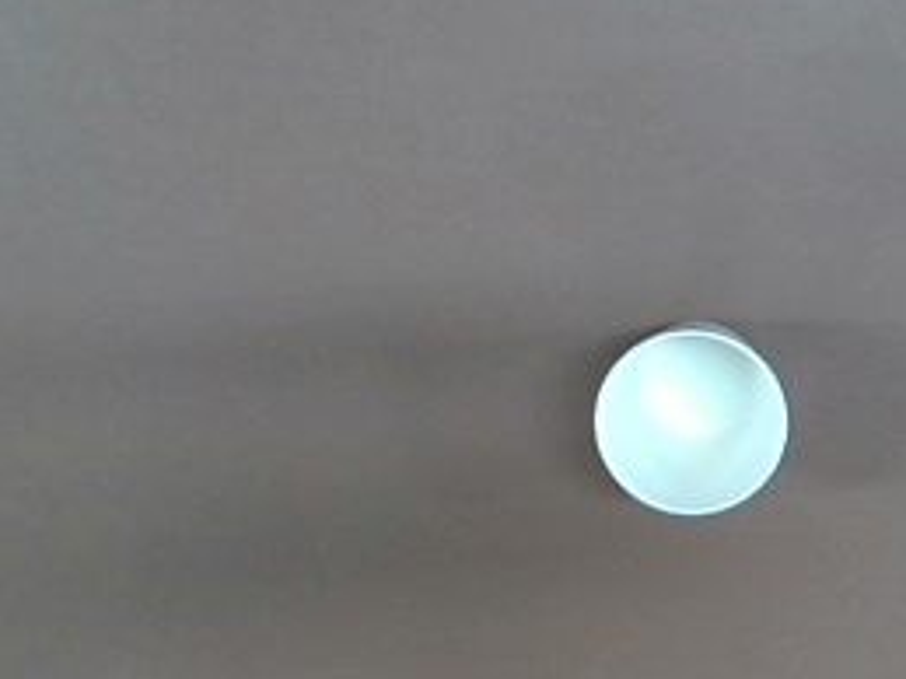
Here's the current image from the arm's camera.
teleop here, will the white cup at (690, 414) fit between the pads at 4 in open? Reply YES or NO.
YES

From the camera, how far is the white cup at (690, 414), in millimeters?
Somewhere near 546 mm.

